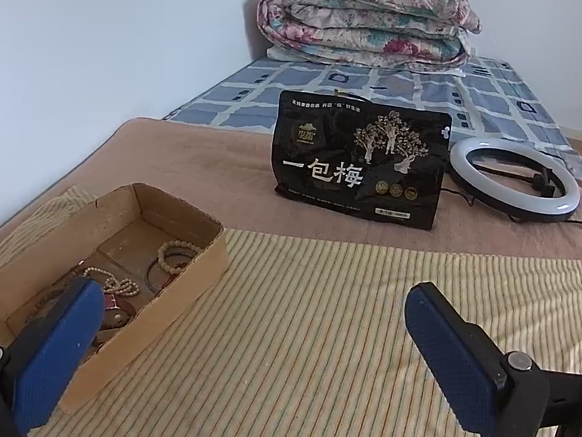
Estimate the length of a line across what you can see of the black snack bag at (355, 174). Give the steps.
Physical size ≈ 15.1 cm
Endpoints: (349, 214), (368, 101)
Apparent size = √((368 - 349)² + (214 - 101)²) = 115 px
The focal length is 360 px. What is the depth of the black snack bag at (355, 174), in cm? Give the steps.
Distance from the camera = focal length · physical size / apparent size = 360 · 15.1 / 115 = 47.3 cm
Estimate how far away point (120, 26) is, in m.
0.69
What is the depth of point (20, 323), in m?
0.33
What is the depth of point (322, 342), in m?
0.31
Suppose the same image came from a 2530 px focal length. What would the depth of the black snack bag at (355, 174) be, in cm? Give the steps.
Distance from the camera = focal length · physical size / apparent size = 2530 · 15.1 / 115 = 332.2 cm
